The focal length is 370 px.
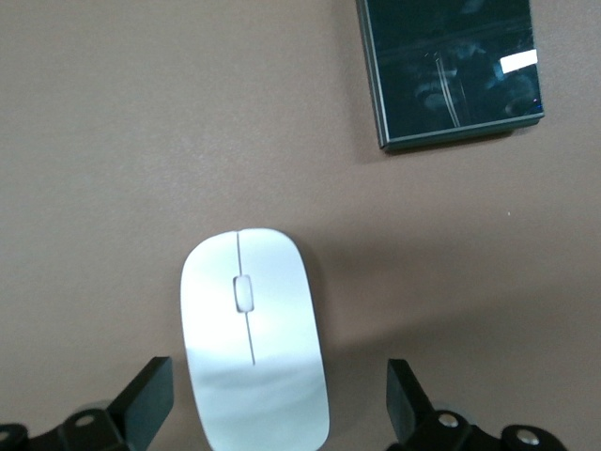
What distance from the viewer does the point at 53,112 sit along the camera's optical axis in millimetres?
170

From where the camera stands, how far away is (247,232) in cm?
16.6

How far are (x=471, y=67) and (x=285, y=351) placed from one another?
0.15m

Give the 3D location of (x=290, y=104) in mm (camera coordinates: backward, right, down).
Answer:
(-173, -6, -59)

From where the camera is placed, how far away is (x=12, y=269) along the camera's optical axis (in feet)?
0.57

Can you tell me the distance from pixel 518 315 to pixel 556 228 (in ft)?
0.16

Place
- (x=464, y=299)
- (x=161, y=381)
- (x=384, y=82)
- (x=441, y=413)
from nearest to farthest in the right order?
(x=441, y=413) < (x=161, y=381) < (x=384, y=82) < (x=464, y=299)

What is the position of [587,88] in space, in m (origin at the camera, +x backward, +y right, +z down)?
(-0.176, 0.139, -0.069)

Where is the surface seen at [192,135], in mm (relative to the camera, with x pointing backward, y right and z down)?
(-173, -53, -45)

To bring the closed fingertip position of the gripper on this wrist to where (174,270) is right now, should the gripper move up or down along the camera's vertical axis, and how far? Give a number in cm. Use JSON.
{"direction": "up", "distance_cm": 4.2}

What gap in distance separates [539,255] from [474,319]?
0.05m

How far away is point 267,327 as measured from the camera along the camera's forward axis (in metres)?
0.16

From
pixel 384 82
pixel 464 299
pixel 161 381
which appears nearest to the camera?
pixel 161 381

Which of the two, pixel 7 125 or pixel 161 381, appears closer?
pixel 161 381

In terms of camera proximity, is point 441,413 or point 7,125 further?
point 7,125

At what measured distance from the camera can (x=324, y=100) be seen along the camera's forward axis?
17.3 centimetres

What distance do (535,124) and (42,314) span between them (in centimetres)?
25.3

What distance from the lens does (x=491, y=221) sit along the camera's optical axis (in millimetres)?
180

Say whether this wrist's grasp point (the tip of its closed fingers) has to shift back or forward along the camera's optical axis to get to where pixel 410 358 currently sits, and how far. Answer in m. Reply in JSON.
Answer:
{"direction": "forward", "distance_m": 0.019}

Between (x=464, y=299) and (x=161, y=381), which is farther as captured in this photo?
(x=464, y=299)

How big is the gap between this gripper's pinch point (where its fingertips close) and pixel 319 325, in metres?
0.03

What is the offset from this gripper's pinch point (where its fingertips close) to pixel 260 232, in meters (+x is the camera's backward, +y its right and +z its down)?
(-0.003, -0.009, -0.061)

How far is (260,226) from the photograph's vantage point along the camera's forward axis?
177 millimetres

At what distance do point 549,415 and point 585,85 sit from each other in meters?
0.17

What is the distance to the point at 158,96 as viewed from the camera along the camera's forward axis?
0.561 feet

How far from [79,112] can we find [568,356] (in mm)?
272

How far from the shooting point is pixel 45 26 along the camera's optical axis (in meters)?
0.17
